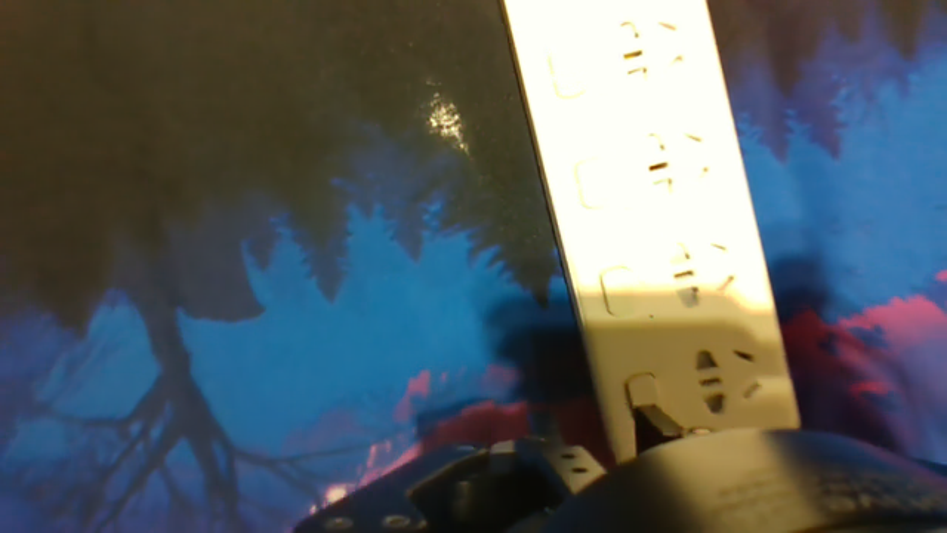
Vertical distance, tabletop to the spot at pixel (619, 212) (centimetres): 2.7
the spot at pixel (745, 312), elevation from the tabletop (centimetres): 2.9
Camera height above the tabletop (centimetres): 28.1
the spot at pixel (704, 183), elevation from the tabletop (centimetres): 2.8
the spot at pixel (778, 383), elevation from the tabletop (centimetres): 2.9
